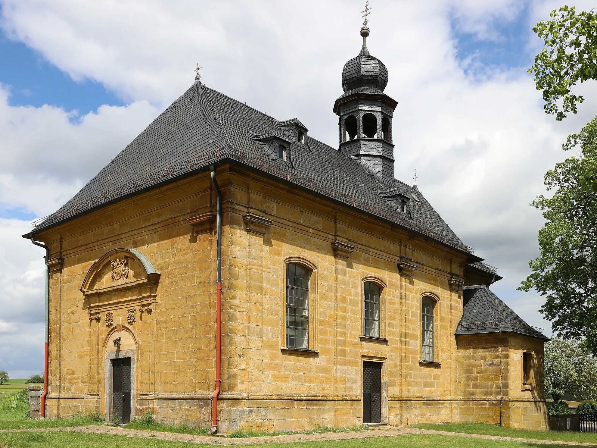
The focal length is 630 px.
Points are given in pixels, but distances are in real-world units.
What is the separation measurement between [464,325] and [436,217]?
5.77 m

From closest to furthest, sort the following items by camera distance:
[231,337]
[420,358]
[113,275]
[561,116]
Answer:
[561,116] → [231,337] → [113,275] → [420,358]

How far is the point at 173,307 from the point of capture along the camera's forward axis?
17152 millimetres

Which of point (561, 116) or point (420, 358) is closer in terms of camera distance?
point (561, 116)

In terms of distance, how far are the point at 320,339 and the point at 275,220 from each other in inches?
154

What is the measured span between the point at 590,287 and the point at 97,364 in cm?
1940

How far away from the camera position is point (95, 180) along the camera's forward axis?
2220cm

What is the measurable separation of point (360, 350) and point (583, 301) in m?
11.6

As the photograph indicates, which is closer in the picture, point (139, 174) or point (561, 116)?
point (561, 116)

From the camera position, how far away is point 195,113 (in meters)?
20.6

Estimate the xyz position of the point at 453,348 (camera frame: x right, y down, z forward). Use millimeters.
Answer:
(6479, 5192, 26241)

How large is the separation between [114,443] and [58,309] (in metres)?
9.32

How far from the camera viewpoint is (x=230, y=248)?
53.0ft

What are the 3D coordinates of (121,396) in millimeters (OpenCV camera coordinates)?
(-5163, 5021, 18373)

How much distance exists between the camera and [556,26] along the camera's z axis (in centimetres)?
1253

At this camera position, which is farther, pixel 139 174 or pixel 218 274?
pixel 139 174

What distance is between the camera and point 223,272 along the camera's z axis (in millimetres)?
16125

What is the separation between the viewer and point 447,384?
25.4 meters

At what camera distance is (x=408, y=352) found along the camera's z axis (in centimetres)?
2308

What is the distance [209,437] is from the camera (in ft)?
48.3

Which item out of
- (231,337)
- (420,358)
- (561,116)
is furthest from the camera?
(420,358)

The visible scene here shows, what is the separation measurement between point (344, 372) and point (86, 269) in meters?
8.90

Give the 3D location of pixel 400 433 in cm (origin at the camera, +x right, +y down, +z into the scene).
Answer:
(295, 605, 1811)
